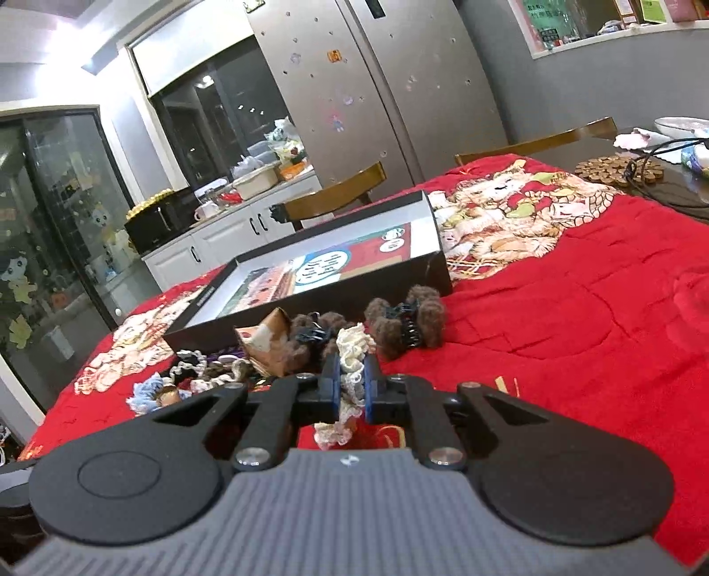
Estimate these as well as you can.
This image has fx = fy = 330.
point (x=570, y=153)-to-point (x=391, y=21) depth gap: 60.2 centimeters
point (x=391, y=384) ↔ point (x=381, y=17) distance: 157.4 centimeters
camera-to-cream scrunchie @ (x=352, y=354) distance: 14.7 centimeters
